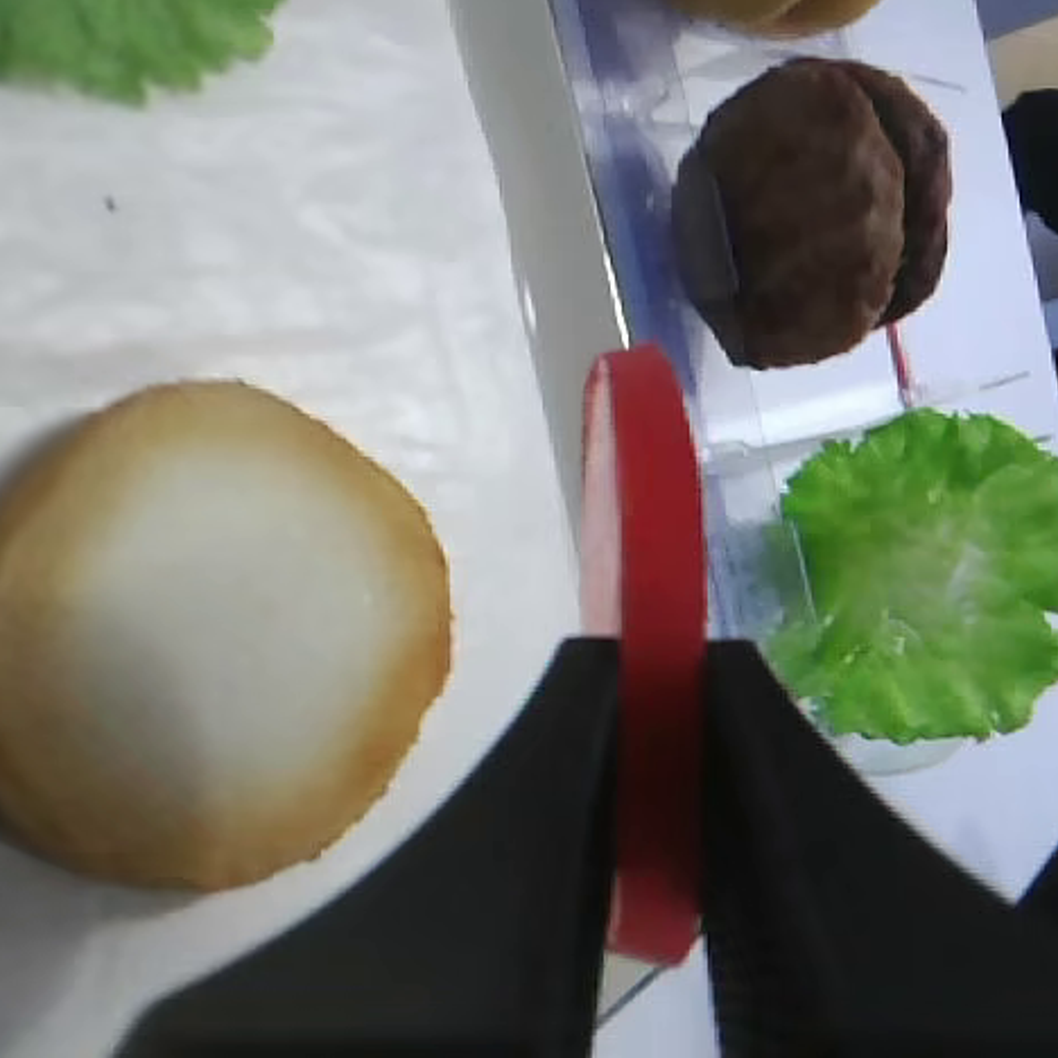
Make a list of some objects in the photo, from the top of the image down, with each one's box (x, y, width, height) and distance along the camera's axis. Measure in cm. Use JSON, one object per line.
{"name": "round bread bun", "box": [674, 59, 278, 309], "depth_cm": 31.2}
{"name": "brown burger patty", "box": [839, 61, 113, 262], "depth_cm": 32.0}

